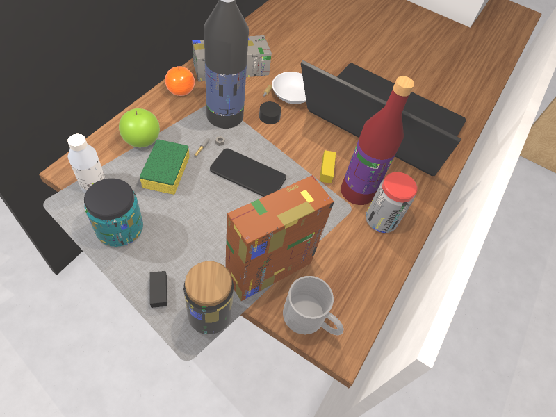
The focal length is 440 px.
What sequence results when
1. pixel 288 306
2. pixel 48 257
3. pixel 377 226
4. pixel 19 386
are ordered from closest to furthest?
pixel 288 306 < pixel 377 226 < pixel 19 386 < pixel 48 257

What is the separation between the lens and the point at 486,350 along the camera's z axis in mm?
1610

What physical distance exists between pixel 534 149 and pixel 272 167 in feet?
5.669

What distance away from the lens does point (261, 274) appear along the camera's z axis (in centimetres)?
74.8

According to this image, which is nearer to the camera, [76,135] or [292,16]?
[76,135]

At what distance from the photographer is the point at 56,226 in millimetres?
1449

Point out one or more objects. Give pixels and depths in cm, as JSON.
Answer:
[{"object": "sponge", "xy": [165, 167], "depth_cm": 89.8}, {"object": "jar", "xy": [391, 201], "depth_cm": 82.6}, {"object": "cylinder", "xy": [270, 112], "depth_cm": 104.0}, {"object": "phone", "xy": [247, 172], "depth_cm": 95.1}]

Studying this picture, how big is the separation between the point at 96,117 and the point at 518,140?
1.145 meters

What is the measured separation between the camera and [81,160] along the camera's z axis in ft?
2.643

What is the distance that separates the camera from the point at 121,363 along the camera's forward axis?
1.445 meters

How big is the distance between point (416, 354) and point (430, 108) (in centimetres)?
77.0

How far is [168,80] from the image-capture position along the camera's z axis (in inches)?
40.54

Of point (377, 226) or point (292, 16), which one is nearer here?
point (377, 226)

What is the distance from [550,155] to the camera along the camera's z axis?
6.946ft

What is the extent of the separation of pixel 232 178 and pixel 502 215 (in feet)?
4.997

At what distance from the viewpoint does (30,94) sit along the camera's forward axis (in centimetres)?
109.9

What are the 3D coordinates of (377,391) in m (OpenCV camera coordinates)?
(0.152, 0.278, 0.667)

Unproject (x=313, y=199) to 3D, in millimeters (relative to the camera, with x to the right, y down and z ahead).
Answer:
(55, -14, 679)
